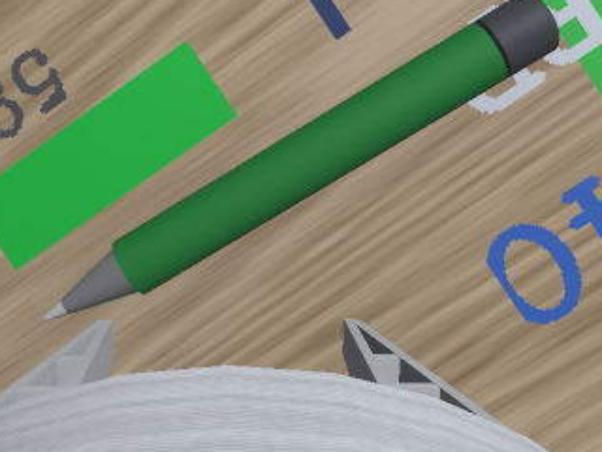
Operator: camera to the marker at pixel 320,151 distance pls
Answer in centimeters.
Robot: 16 centimeters.
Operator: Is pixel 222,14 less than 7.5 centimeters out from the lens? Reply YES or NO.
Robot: NO.
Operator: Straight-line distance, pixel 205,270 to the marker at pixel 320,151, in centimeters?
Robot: 4 centimeters.
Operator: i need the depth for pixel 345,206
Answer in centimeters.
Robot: 18 centimeters.
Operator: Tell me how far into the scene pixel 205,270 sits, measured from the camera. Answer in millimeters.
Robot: 178 millimeters.
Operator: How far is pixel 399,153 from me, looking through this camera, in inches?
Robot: 7 inches.
